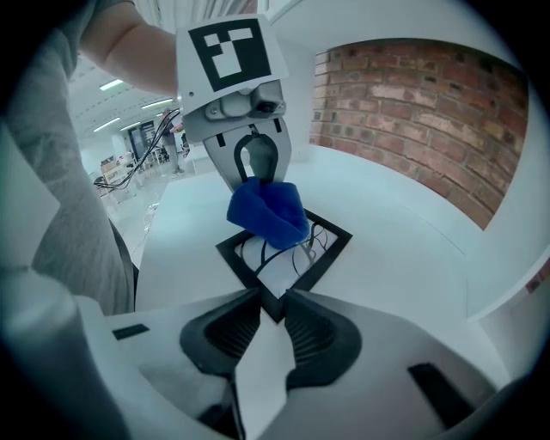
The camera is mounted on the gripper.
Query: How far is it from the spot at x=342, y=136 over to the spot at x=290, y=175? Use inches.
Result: It's about 13 in.
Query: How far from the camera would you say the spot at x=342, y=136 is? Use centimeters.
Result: About 44 cm.
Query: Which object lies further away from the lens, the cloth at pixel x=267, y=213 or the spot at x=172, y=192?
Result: The spot at x=172, y=192, it's more distant.
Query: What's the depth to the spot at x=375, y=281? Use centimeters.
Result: Around 12 cm.
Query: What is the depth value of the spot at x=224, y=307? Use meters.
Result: Approximately 0.07 m.
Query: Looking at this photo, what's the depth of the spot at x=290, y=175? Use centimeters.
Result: It's about 38 cm away.
